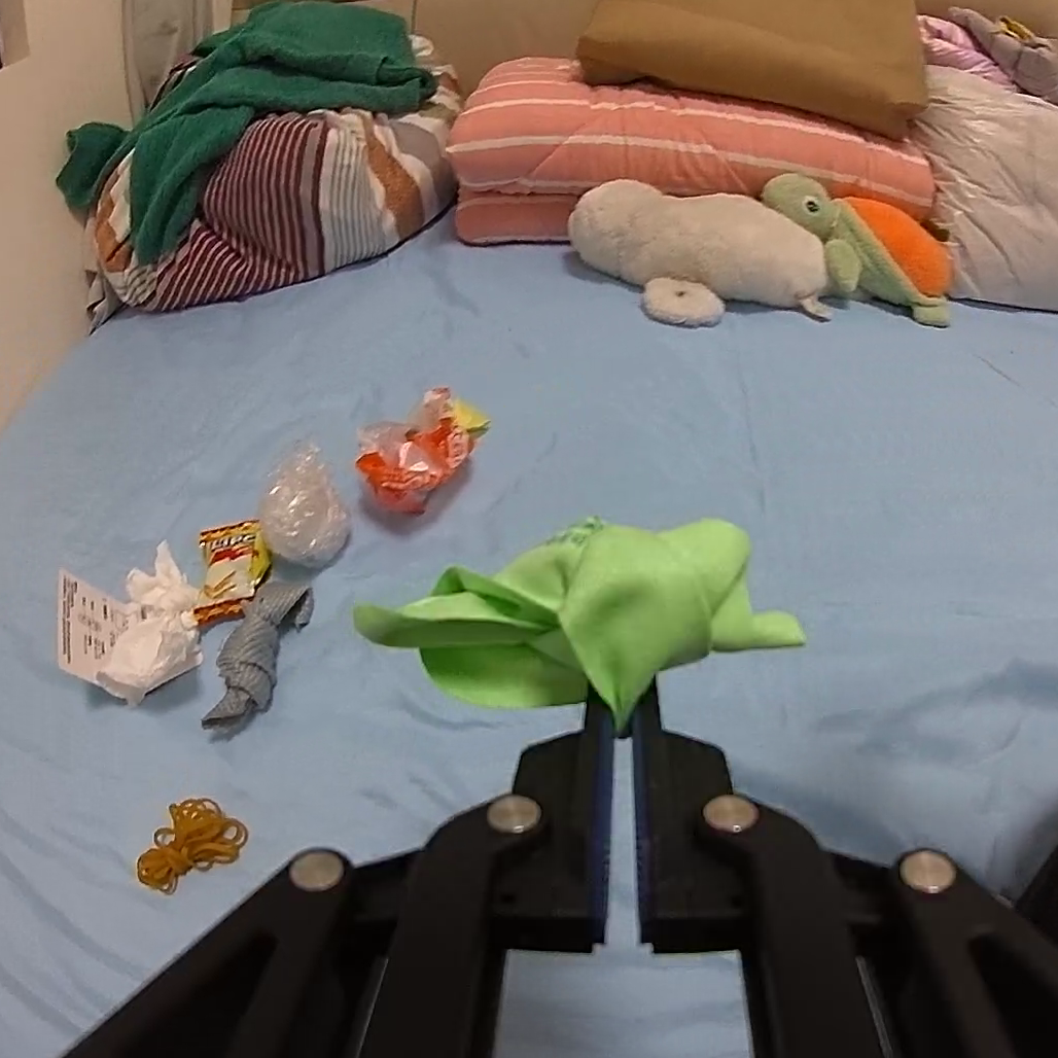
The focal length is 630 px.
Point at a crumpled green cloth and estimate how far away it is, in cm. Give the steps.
Position in the image: (609, 611)
Opposite edges: (548, 540), (606, 706)
Size in the image = sqrt((606 - 548)^2 + (706 - 540)^2) = 176 px
True size: about 3.1 cm
Distance = focal length * true size / size in the image = 630 * 3.1 / 176 = 11.1 cm
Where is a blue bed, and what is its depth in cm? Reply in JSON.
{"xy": [928, 503], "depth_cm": 45.3}
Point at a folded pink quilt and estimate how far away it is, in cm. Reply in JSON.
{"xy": [681, 153], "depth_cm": 62.9}
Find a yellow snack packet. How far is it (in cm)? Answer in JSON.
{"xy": [234, 570], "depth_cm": 37.0}
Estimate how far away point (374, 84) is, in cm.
65.9
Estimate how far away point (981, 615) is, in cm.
38.3
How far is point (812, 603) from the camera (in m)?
0.390
